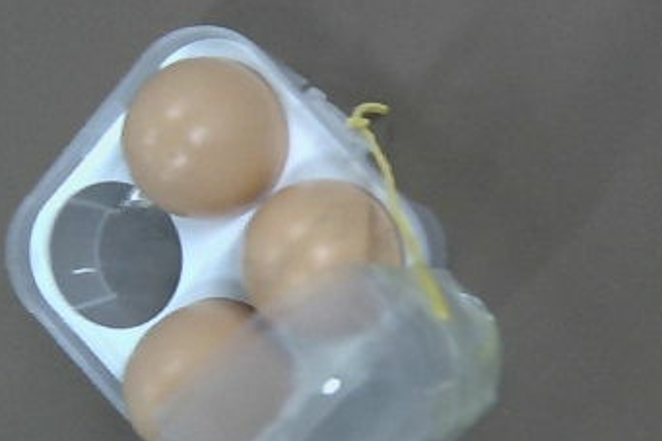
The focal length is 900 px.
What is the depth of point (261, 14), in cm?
27.2
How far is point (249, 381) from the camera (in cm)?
21.2
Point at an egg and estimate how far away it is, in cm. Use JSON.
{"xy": [204, 135], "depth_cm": 22.1}
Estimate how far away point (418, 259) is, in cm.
23.4
